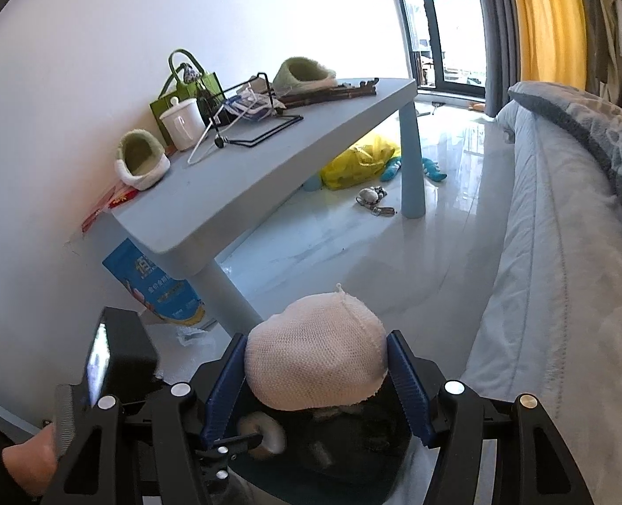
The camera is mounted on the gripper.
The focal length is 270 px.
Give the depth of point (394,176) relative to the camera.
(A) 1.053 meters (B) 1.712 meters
A
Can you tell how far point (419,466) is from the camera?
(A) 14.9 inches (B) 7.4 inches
B
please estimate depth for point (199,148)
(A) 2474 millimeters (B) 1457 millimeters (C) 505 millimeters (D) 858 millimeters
C
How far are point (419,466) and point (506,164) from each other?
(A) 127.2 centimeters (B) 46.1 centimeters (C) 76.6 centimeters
A
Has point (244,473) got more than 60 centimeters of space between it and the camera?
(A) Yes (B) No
B
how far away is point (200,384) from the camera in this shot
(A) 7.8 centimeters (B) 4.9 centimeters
A
